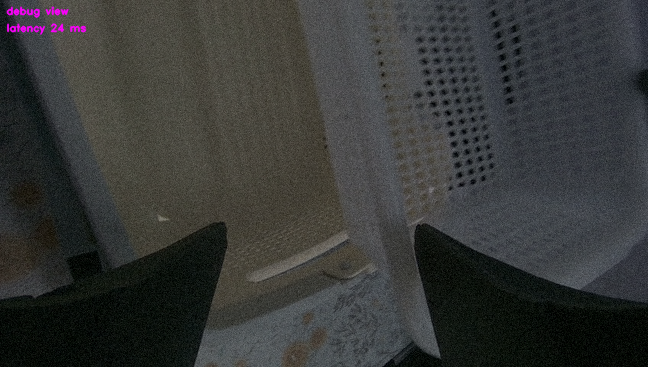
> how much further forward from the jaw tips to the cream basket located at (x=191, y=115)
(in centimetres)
20.3 cm.
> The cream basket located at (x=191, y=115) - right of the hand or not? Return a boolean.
False
